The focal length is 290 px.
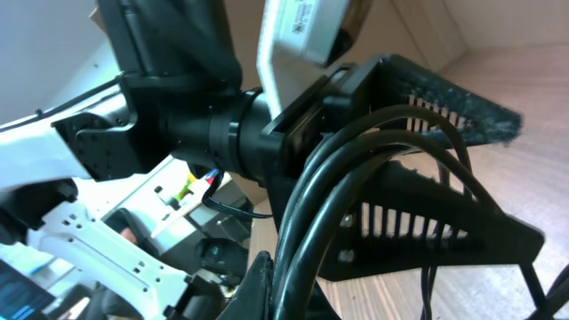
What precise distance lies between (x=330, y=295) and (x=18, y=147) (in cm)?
42.3

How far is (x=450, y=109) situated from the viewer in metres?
0.153

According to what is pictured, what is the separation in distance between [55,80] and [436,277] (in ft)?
8.641

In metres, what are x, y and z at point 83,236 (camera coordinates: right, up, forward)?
(-0.249, -0.097, 0.358)

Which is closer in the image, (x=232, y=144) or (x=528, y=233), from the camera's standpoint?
(x=528, y=233)

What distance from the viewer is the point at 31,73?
206.3cm

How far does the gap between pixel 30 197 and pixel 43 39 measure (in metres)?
2.312

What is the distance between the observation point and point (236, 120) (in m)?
0.158

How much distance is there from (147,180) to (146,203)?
0.231 meters

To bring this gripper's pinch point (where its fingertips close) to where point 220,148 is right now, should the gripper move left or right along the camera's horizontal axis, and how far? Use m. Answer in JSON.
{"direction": "left", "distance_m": 0.035}

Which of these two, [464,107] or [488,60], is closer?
[464,107]

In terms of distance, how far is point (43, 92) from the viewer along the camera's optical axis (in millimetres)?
2113

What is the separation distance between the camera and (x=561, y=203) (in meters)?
0.326

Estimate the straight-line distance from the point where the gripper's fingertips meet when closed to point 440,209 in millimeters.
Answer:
56

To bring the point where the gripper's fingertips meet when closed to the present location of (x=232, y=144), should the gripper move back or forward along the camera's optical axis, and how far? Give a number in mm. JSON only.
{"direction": "forward", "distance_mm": 63}

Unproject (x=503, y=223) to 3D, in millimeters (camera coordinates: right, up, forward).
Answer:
(72, -21, 92)

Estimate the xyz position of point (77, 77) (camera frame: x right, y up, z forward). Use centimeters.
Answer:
(-148.8, 59.6, 208.3)

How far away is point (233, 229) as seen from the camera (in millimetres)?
2530

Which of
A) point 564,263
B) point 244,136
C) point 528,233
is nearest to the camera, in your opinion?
point 528,233

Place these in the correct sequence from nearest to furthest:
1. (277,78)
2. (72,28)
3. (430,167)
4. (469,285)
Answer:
(277,78) < (469,285) < (430,167) < (72,28)

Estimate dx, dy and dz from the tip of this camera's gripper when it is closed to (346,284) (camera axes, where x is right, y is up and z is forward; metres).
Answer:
(0.099, -0.158, 0.346)

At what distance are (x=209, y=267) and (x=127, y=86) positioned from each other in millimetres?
2168

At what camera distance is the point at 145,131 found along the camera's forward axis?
0.610ft

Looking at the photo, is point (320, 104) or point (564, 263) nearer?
point (320, 104)

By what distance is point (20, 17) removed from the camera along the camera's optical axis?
1938 millimetres

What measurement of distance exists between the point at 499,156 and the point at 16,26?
2.778 m

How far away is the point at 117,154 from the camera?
18.9 centimetres
